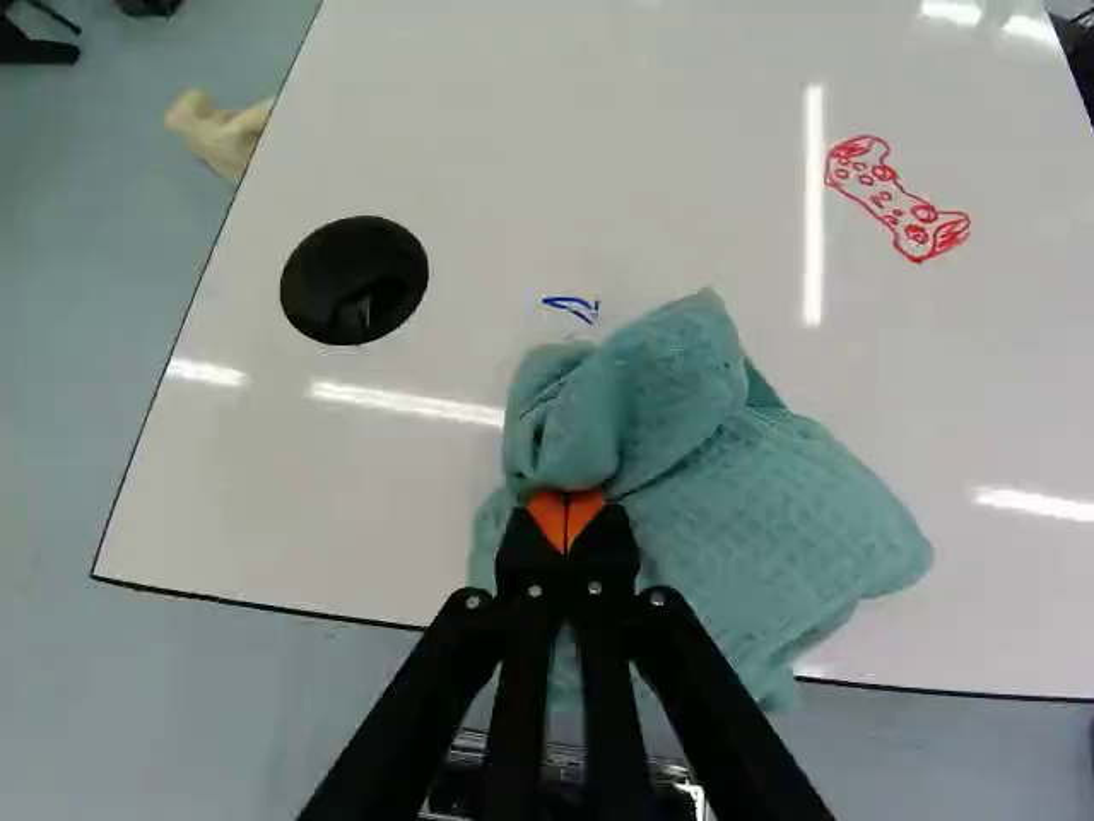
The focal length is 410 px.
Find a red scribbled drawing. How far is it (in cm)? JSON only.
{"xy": [896, 195], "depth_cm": 25.8}
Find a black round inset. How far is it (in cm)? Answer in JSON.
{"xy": [352, 277], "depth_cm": 24.6}
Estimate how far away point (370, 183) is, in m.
0.264
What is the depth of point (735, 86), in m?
0.282
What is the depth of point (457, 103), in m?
0.281
